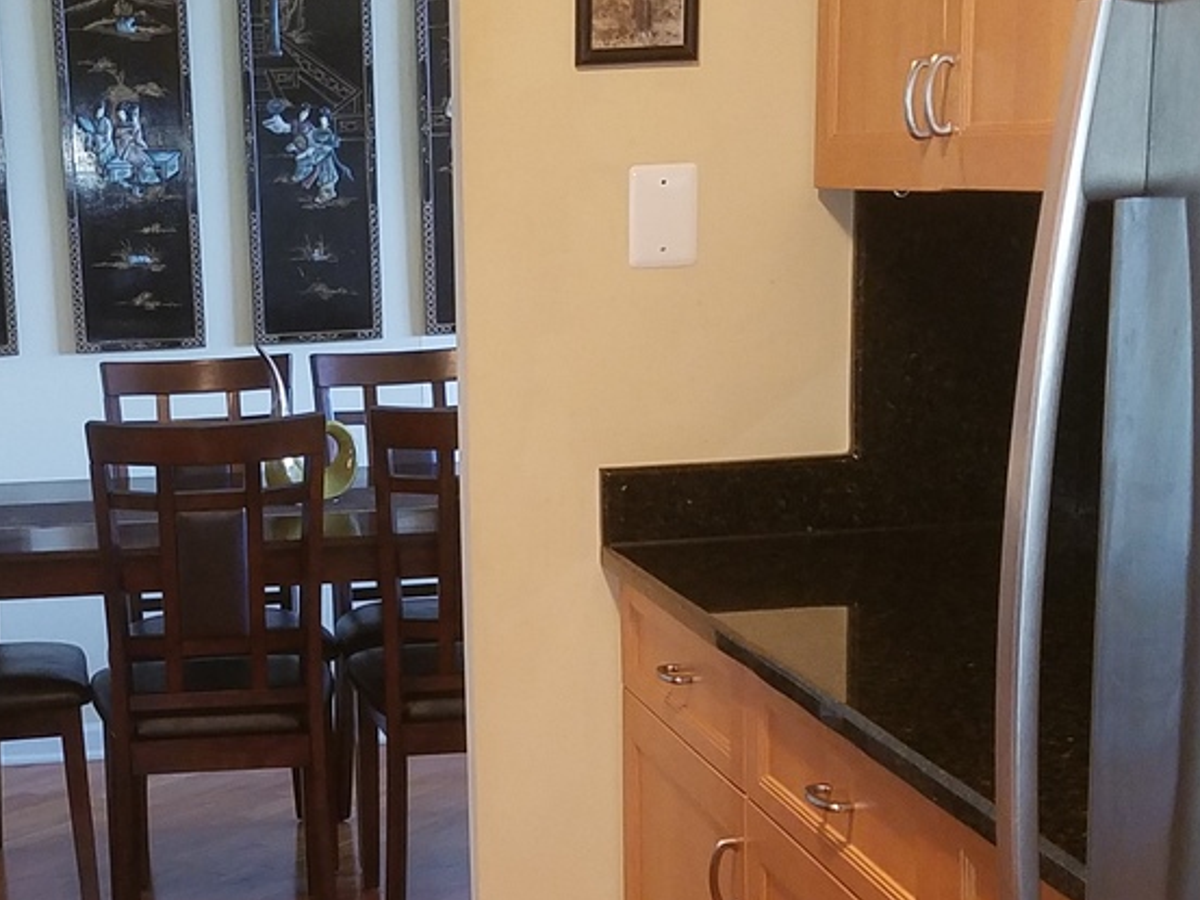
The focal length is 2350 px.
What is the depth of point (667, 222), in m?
3.002
